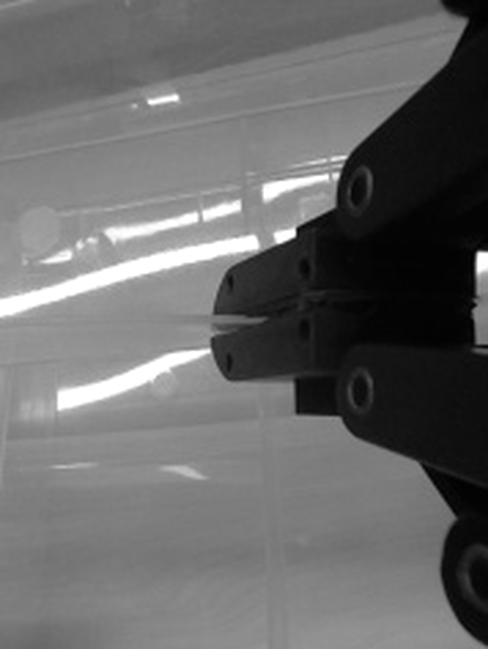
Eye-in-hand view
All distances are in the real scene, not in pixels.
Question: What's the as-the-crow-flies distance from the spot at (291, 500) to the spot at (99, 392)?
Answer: It's about 11 centimetres.

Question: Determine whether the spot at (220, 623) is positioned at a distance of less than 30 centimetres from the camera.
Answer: Yes

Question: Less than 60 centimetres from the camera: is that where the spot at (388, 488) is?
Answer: Yes

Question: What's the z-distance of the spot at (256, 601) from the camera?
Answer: Its depth is about 25 centimetres.

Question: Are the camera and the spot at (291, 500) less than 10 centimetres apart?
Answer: No

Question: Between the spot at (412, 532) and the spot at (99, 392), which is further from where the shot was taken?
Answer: I think the spot at (99, 392).

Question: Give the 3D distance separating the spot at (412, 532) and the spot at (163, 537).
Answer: Around 11 centimetres, point to point.

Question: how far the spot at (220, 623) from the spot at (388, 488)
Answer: It comes to 10 centimetres.

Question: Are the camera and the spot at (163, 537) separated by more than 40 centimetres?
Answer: No

